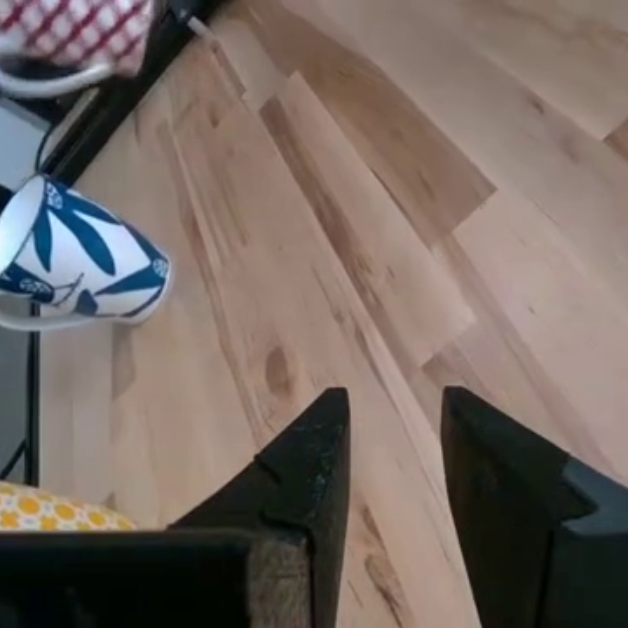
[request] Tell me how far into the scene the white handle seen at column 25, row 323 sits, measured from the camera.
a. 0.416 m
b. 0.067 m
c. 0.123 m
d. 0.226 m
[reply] a
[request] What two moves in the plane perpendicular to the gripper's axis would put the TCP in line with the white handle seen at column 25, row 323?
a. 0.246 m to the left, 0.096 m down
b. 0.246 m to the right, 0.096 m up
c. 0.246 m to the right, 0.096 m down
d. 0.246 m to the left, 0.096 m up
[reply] a
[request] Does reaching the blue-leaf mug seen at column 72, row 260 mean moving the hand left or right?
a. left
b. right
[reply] a
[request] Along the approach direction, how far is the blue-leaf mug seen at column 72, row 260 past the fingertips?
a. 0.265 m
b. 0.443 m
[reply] a
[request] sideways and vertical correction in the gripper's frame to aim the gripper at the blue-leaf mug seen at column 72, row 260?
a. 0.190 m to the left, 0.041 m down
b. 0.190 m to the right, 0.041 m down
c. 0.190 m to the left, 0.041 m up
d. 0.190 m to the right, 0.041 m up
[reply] a
